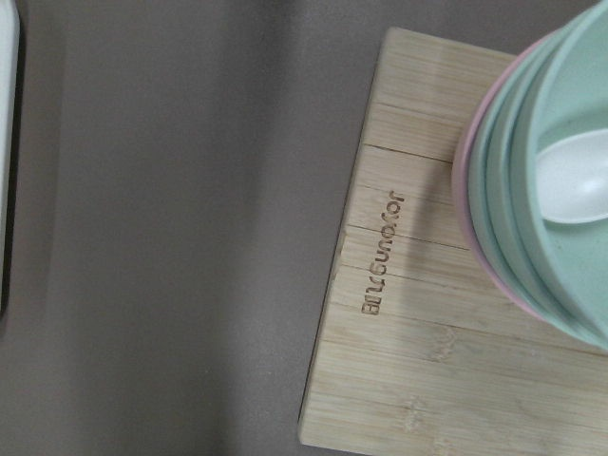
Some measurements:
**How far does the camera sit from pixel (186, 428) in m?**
Estimated at 0.270 meters.

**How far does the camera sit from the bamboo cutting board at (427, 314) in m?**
Estimated at 0.251 meters.

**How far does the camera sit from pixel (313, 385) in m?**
Estimated at 0.253 meters.

